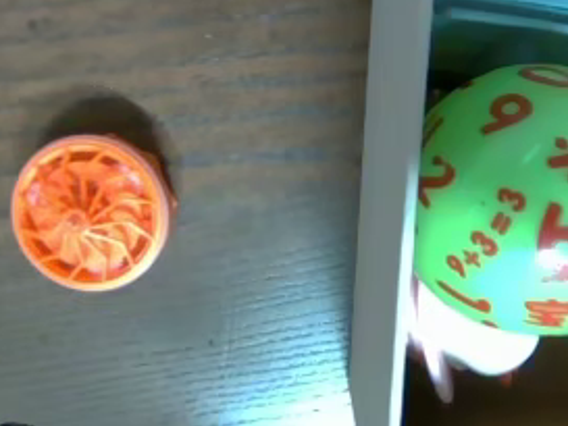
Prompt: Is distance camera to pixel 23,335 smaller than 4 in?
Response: No.

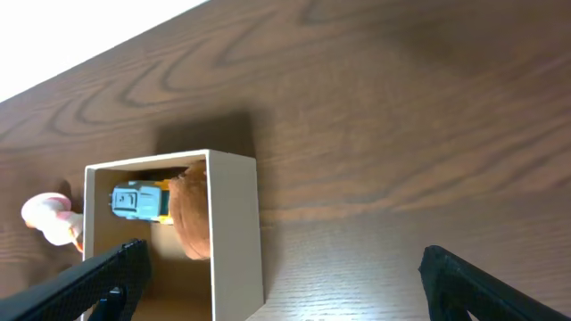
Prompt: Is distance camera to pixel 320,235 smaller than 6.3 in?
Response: No.

